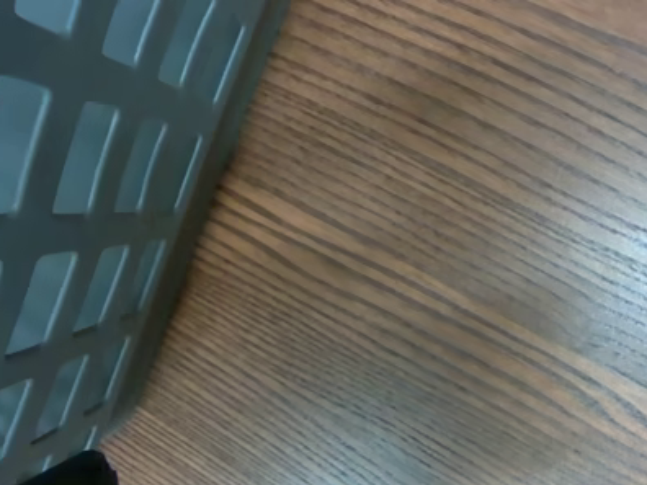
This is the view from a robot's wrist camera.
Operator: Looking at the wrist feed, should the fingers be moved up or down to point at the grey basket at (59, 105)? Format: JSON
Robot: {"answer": "up"}
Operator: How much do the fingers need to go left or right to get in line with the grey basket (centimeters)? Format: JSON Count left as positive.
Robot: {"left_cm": 7.7}
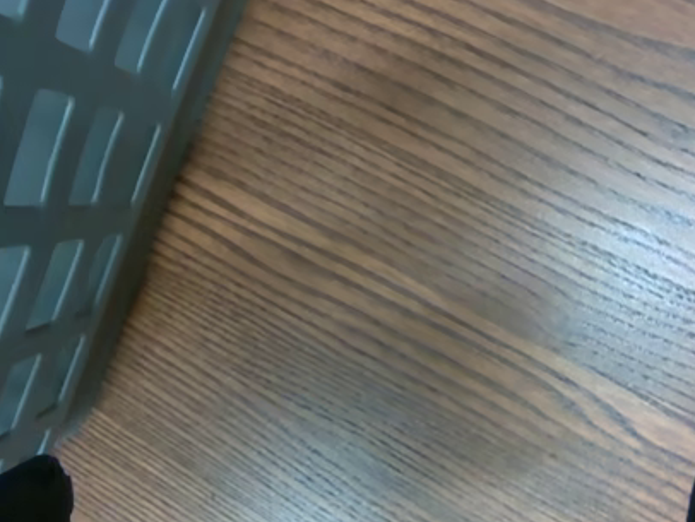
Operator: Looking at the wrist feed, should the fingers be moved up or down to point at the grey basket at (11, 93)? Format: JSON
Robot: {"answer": "up"}
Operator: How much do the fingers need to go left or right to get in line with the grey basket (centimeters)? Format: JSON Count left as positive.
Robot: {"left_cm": 7.8}
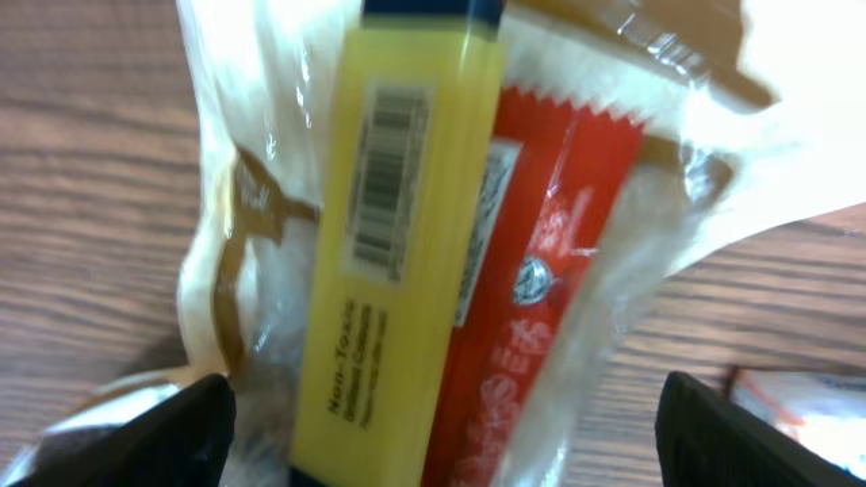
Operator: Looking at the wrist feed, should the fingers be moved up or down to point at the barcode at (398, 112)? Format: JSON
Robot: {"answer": "up"}
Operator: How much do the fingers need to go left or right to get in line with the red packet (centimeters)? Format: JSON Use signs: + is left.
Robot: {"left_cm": -2.5}
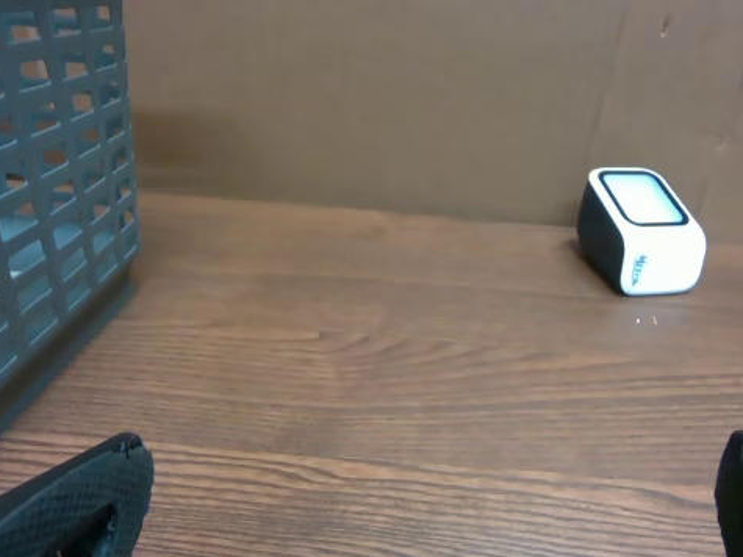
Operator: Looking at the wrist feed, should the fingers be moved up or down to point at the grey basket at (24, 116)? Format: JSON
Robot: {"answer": "up"}
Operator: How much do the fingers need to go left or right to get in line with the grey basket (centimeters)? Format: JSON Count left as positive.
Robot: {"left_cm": 20.4}
